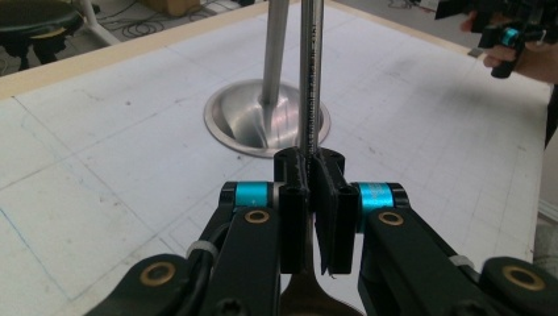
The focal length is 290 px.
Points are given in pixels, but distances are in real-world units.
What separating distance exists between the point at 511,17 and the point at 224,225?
0.455 m

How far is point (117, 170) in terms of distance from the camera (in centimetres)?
25.9

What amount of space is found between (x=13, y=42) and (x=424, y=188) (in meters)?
1.177

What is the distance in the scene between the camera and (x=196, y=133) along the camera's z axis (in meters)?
0.305

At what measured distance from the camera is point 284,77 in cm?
40.9

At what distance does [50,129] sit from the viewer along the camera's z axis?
28.5 centimetres

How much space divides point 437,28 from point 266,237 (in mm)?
2961

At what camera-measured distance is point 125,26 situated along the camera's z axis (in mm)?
1893

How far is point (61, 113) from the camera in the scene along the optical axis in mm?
303

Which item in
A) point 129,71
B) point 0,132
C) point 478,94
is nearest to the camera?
point 0,132

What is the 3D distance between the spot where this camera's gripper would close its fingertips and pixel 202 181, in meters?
0.169

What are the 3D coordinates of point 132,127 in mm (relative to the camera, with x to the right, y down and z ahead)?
(-156, -33, 302)

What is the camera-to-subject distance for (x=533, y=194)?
0.297 meters

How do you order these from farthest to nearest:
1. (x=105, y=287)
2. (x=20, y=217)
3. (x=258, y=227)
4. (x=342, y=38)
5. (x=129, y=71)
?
(x=342, y=38) → (x=129, y=71) → (x=20, y=217) → (x=105, y=287) → (x=258, y=227)

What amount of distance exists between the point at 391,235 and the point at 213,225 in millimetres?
43

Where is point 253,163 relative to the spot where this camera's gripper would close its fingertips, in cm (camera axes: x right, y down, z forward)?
(-3.5, -0.2, 17.0)

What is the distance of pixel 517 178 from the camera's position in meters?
0.311

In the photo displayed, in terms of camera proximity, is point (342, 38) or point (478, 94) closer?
point (478, 94)

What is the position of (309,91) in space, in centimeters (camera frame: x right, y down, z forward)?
(1.1, -2.3, 9.9)

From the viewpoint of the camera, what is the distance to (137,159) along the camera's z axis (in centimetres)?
27.1

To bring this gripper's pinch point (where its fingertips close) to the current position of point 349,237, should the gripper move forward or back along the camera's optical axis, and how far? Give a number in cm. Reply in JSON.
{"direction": "back", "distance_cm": 3.3}

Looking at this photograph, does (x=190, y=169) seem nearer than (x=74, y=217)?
No

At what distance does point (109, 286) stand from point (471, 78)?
0.564 metres

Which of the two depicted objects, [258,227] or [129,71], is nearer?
[258,227]

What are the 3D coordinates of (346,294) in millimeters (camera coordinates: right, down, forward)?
(48, 98, 204)

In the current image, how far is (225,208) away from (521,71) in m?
0.487

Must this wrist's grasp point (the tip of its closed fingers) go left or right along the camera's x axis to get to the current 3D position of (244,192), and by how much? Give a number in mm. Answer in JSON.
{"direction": "left", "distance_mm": 20}
